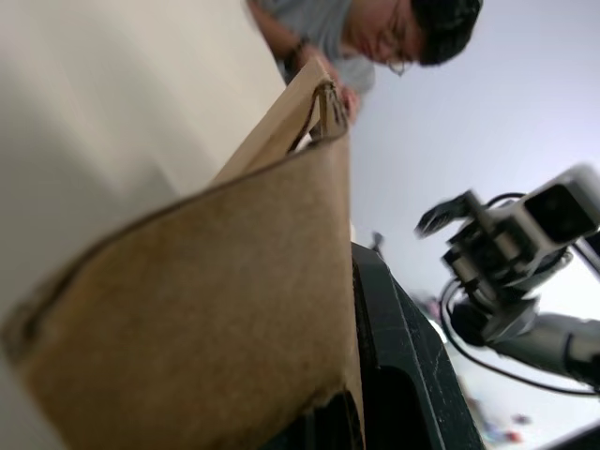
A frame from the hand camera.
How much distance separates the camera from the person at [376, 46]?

87.2 centimeters.

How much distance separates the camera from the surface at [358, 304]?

6.7 centimeters.

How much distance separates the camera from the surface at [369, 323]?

6.3 centimeters.

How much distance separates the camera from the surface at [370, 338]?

6.2 centimeters.

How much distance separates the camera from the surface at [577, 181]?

24.1 centimeters.

